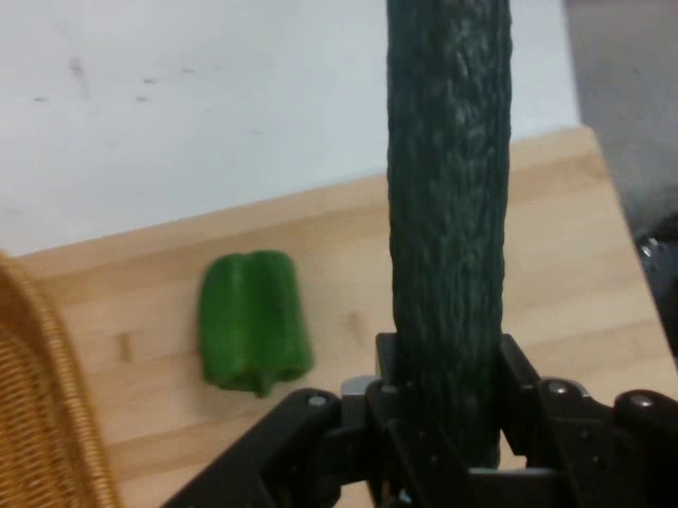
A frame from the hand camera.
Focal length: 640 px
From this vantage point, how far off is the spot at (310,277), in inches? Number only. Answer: 17.1
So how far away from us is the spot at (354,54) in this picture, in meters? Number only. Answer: 0.478
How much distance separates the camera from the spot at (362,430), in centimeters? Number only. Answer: 13.3
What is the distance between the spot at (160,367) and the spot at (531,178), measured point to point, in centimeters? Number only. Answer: 28.2
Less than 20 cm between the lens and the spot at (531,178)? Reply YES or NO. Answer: NO
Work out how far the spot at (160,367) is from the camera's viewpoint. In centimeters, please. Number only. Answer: 42.2
